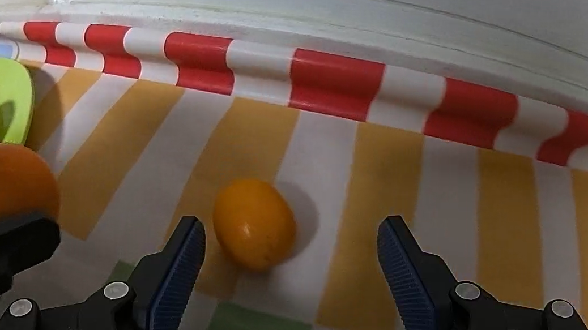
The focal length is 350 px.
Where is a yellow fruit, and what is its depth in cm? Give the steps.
Pixel: (252, 219)
Edge pixels: (230, 183), (276, 263)
Size in the image = √((276 − 230)² + (263 − 183)²) = 92 px
Real size ≈ 3.4 cm
Depth = focal length × real size / size in the image = 350 × 3.4 / 92 = 12.9 cm
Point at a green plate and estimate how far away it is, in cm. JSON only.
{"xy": [1, 79], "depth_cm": 19.0}
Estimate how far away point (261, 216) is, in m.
0.12
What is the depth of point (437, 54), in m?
0.16
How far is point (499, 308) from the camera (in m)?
0.06
